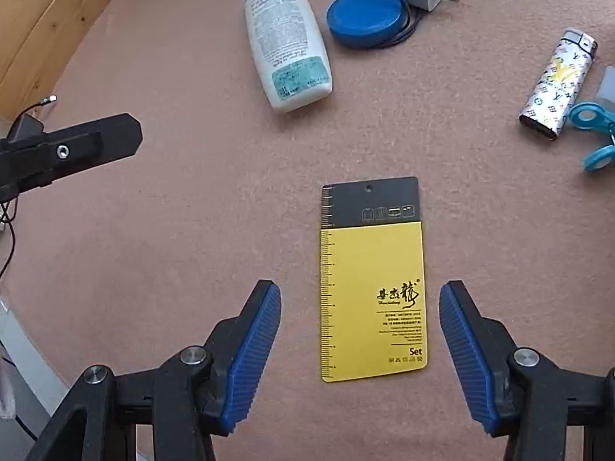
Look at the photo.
- the black-and-yellow ruler card width: 4.9 cm
- the white bottle near column 285, row 39 ↔ the patterned lighter near column 554, row 93 distance: 15.9 cm
- farther of the white bottle and the black-and-yellow ruler card: the white bottle
